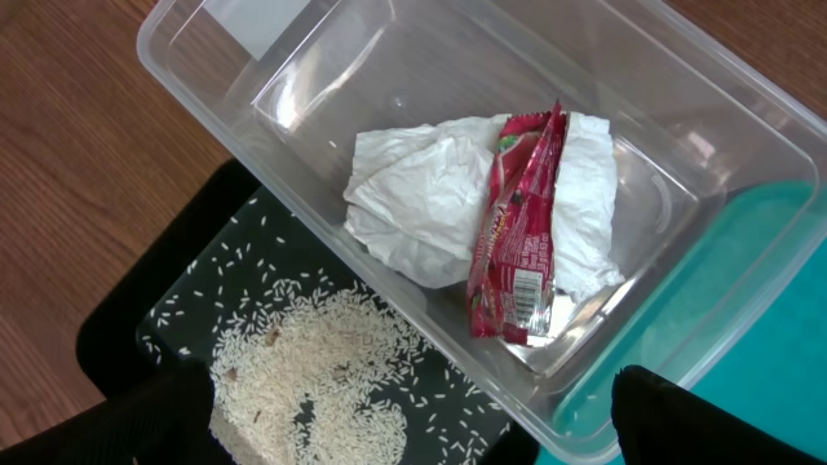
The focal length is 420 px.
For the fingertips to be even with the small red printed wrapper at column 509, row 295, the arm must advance five inches.
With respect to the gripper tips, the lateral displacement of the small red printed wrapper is two inches right.
